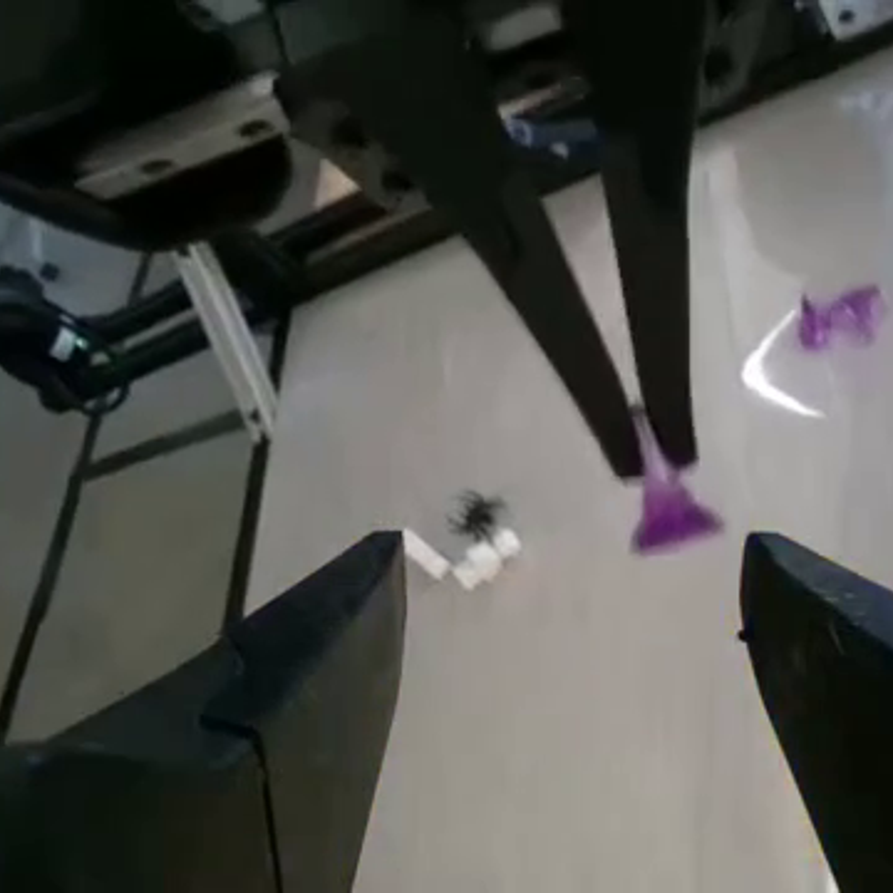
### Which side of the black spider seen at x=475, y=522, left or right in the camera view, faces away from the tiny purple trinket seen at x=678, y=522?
left

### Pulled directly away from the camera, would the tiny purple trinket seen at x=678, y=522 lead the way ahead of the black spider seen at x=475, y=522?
no

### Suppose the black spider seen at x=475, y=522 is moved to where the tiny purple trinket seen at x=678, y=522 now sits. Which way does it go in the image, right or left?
right

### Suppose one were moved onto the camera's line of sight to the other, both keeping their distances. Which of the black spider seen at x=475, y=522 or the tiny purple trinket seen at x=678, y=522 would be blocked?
the black spider

